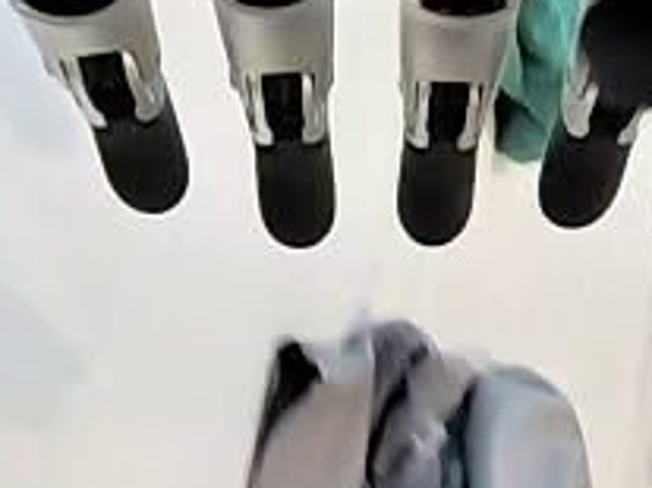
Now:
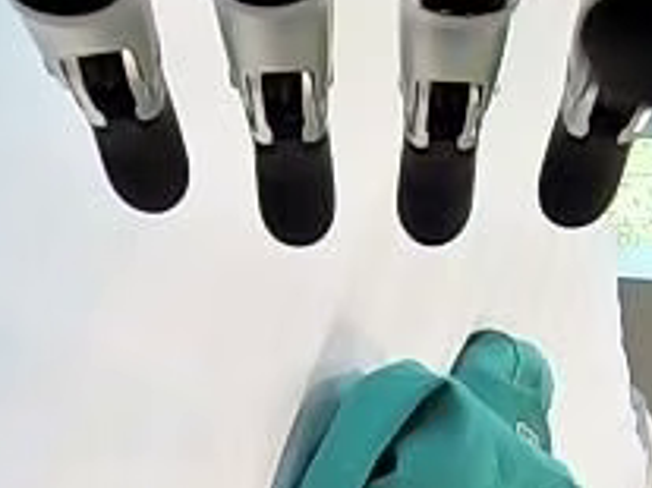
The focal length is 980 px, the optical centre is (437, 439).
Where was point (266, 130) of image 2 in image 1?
on the gripper
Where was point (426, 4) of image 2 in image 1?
on the gripper
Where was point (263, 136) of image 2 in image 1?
on the gripper
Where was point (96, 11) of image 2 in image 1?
on the gripper
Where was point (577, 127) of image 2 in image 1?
on the gripper
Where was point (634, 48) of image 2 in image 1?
on the gripper
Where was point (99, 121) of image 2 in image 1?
on the gripper
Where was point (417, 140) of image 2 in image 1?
on the gripper
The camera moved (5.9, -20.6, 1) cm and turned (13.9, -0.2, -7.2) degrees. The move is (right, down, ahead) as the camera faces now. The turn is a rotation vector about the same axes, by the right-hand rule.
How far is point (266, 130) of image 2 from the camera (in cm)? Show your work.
In image 1: it moves with the camera, so can't triangulate
Estimated depth ≈ 15.9 cm
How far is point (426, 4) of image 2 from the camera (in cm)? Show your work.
In image 1: it moves with the camera, so can't triangulate
Estimated depth ≈ 12.8 cm
